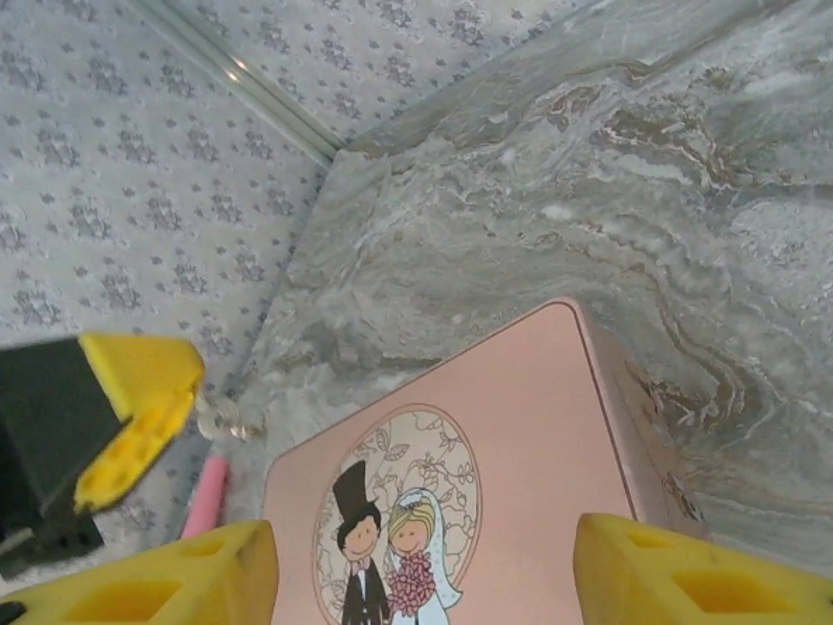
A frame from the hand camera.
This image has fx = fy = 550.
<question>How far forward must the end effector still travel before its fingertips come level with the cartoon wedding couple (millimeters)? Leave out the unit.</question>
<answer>100</answer>
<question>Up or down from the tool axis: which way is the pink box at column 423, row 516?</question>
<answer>down</answer>
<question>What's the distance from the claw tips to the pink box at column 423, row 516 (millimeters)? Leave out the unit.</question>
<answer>174</answer>
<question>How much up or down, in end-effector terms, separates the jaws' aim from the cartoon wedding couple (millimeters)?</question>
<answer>down by 132</answer>
